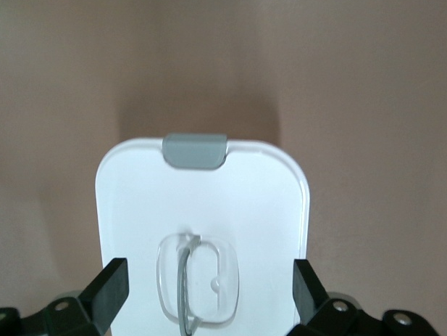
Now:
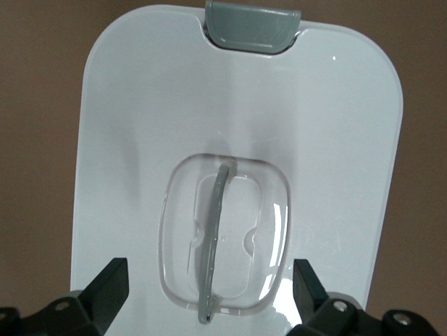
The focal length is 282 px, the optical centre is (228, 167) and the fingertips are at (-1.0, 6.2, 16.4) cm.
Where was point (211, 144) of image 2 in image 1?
[180, 227]
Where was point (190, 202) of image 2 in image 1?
[173, 261]
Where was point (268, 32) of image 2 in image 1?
[205, 157]
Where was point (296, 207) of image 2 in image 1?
[241, 262]
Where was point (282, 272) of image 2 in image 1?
[238, 302]
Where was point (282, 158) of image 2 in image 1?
[228, 233]
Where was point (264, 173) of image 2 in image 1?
[219, 242]
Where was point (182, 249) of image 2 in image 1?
[173, 288]
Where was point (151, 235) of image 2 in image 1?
[151, 281]
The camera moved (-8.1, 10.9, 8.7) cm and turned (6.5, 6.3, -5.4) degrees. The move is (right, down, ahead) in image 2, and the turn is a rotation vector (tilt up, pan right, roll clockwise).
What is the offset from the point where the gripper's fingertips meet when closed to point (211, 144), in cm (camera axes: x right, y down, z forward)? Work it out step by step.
Match in image 1: (180, 227)
Lens distortion: small
Without the rotation = (180, 227) rotated by (-6.5, -6.3, 5.4) degrees = (138, 257)
Disparity in y = 257 - 144 = 113 px
Pixels from centre = 257 - 167 = 90 px
Depth = (focal length * move down - pixels from centre * move ahead) / disparity = (282 * 10.9 - 90 * 8.7) / 113 = (3073.8 - 783) / 113 = 2290.8 / 113 = 20.3 cm
Right of the camera = (x - centre x) * depth / focal length = (211 - 228) * 20.3 / 282 = -1.2 cm
Down from the camera = (y - centre y) * depth / focal length = (144 - 167) * 20.3 / 282 = -1.7 cm
From the fingertips = (right, down, depth) - fingertips = (-1.2, -1.7, 20.3) - (-1.0, 6.2, 16.4) = (-0.2, -7.9, 3.9) cm
Between the fingers? no
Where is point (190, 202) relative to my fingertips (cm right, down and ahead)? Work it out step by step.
Match in image 1: (173, 261)
Lens distortion: small
Without the rotation = (173, 261) rotated by (-6.5, -6.3, 5.4) degrees = (126, 294)
Disparity in y = 294 - 202 = 92 px
Pixels from centre = 294 - 167 = 127 px
Depth = (focal length * move down - pixels from centre * move ahead) / disparity = (282 * 10.9 - 127 * 8.7) / 92 = (3073.8 - 1104.9) / 92 = 1968.9 / 92 = 21.4 cm
Right of the camera = (x - centre x) * depth / focal length = (190 - 228) * 21.4 / 282 = -2.9 cm
Down from the camera = (y - centre y) * depth / focal length = (202 - 167) * 21.4 / 282 = 2.7 cm
From the fingertips = (right, down, depth) - fingertips = (-2.9, 2.7, 21.4) - (-1.0, 6.2, 16.4) = (-1.9, -3.5, 5.0) cm
Between the fingers? no
